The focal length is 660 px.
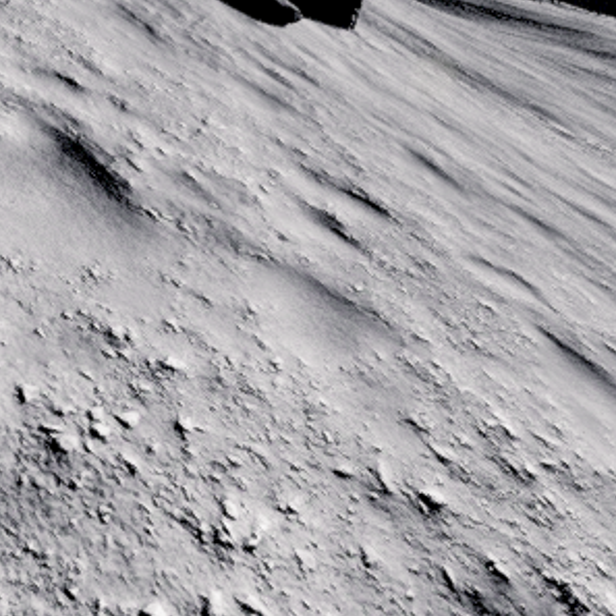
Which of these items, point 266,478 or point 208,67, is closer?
point 266,478

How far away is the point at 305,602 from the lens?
2.45m

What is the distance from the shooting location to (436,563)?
2.91 meters

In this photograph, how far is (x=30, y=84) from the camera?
181 inches

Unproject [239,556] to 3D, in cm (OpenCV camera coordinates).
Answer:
(-23, 83, 245)

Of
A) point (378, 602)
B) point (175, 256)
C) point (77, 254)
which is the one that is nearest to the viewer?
point (378, 602)

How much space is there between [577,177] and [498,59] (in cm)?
1939

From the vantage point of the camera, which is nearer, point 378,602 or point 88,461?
point 88,461

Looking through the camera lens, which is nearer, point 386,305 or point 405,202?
point 386,305

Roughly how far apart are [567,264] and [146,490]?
6.80m

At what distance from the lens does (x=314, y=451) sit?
10.1ft

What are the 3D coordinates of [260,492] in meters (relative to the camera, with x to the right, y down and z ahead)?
(-0.18, 0.69, 2.72)

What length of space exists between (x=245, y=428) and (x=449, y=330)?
88.7 inches

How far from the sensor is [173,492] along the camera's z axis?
2512mm

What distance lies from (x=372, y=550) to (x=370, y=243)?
2993 mm

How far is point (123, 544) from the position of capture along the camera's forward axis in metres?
2.26

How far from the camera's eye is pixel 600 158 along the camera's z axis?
793 inches

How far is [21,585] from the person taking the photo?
2013mm

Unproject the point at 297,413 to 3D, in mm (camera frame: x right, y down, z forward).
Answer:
(-46, 463, 3208)

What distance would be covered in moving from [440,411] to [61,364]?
2.10 meters

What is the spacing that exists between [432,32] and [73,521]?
30985 mm

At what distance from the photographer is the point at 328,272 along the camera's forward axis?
4.55 m

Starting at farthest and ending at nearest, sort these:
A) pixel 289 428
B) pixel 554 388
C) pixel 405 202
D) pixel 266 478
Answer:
pixel 405 202
pixel 554 388
pixel 289 428
pixel 266 478
